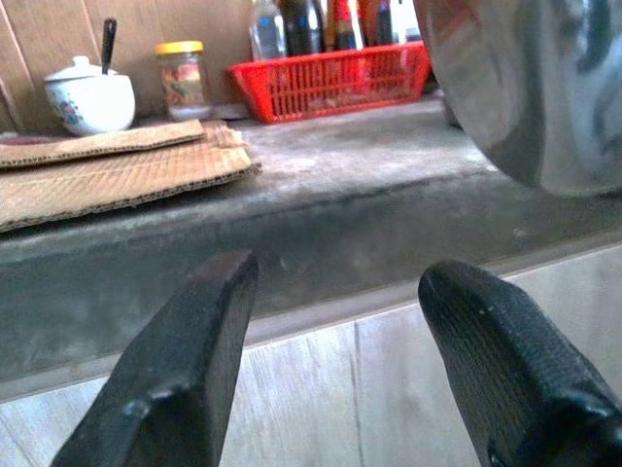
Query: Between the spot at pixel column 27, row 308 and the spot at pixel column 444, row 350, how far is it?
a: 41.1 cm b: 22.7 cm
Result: b
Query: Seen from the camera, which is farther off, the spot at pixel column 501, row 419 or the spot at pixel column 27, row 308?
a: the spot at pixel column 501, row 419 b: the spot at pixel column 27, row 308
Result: b
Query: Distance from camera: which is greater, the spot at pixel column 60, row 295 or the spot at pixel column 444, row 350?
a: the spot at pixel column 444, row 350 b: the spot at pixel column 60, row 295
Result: b
